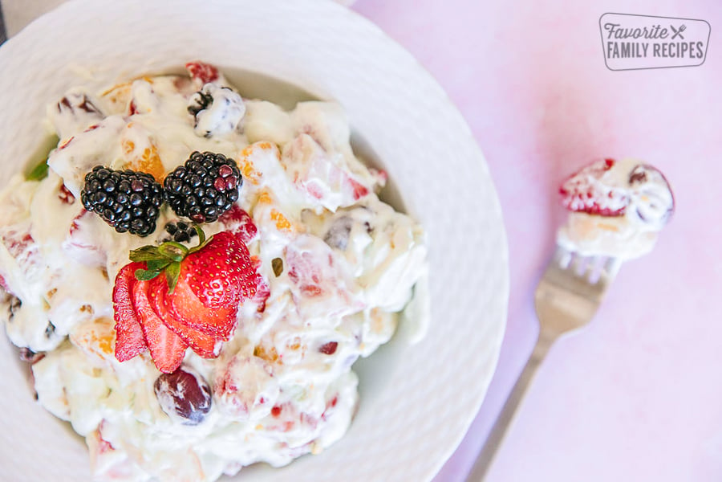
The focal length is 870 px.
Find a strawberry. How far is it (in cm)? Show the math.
Position in the image: (184, 297)
Opposite edges: (116, 344), (249, 255)
Span in the image = √((249 - 116)² + (344 - 255)²) = 160 px
Real span ≈ 5.3 cm
Distance from the camera = focal length · real span / span in the image = 870 · 5.3 / 160 = 28.8 cm
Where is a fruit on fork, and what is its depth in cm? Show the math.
Position in the image: (614, 209)
Opposite edges: (557, 233), (670, 189)
Span in the image = √((670 - 557)² + (233 - 189)²) = 121 px
Real span ≈ 4.9 cm
Distance from the camera = focal length · real span / span in the image = 870 · 4.9 / 121 = 35.2 cm
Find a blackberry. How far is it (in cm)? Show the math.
Position in the image: (123, 199)
Opposite edges: (85, 181), (159, 214)
Span in the image = √((159 - 85)² + (214 - 181)²) = 81 px
Real span ≈ 2.6 cm
Distance from the camera = focal length · real span / span in the image = 870 · 2.6 / 81 = 27.9 cm
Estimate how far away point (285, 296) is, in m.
0.319
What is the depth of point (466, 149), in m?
0.332
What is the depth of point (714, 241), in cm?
38.1
